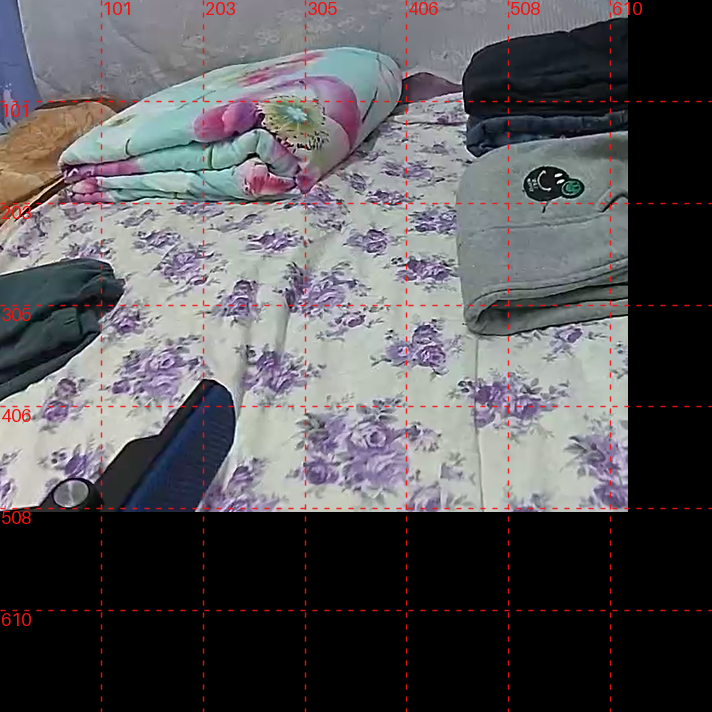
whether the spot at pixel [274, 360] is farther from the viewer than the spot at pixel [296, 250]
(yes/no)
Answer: No.
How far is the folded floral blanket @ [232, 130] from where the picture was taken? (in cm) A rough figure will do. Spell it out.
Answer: Sixty centimetres.
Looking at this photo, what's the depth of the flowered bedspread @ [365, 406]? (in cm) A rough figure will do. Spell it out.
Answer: Twenty-nine centimetres.
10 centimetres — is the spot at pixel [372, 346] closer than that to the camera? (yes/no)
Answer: No.
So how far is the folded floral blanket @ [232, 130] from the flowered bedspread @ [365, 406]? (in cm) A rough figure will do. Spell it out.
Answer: Forty-one centimetres.
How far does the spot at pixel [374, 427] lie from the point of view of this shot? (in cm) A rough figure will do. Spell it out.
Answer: Twenty-eight centimetres.
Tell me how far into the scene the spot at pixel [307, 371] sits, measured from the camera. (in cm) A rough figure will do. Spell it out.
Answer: Thirty-three centimetres.
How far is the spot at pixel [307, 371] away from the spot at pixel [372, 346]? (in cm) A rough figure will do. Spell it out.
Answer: Five centimetres.
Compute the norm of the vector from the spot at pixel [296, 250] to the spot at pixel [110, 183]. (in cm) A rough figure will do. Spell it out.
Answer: Thirty-eight centimetres.
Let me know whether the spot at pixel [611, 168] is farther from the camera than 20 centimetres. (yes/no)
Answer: Yes.
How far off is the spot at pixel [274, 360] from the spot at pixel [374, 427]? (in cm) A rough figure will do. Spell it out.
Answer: Ten centimetres.
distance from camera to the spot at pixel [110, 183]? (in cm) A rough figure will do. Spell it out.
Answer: Sixty-nine centimetres.
